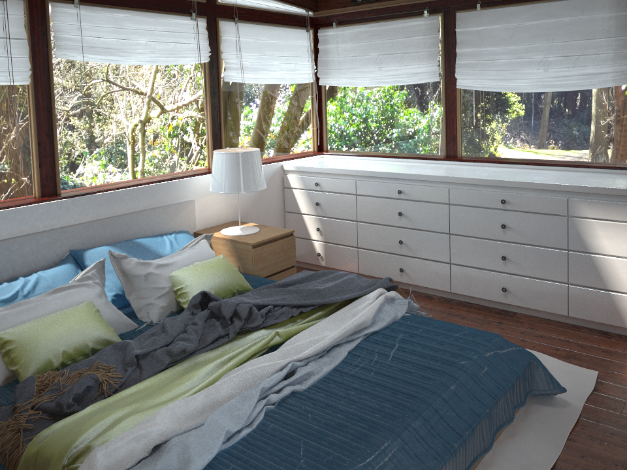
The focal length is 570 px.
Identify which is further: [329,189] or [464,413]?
[329,189]

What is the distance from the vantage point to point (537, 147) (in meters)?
4.22

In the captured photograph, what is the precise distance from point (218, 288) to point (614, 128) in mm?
2863

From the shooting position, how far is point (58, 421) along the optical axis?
88.8 inches

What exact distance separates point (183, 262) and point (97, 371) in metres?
1.04

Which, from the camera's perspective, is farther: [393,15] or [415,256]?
[393,15]

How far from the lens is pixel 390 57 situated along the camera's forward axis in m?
4.69

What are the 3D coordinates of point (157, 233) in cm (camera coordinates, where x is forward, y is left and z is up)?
(392, 106, 2)

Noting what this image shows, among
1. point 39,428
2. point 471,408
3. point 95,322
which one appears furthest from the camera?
point 95,322

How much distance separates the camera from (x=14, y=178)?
10.8 ft

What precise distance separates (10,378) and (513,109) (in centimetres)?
363

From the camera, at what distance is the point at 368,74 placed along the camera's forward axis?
484 centimetres

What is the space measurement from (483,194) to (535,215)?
354 mm

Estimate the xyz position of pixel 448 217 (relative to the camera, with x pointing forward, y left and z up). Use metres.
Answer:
(4.02, -0.94, 0.13)

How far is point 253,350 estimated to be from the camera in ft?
8.56

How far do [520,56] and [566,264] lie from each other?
1.54 metres

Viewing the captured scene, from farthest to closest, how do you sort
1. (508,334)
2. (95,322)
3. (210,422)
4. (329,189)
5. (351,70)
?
(351,70) → (329,189) → (508,334) → (95,322) → (210,422)

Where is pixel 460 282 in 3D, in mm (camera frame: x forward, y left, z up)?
(4082, -1018, -318)

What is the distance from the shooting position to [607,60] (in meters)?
3.69

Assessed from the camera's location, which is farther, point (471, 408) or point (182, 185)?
point (182, 185)

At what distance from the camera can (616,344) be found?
3410 millimetres

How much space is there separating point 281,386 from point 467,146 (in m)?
2.89

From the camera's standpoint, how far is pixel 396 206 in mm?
4263
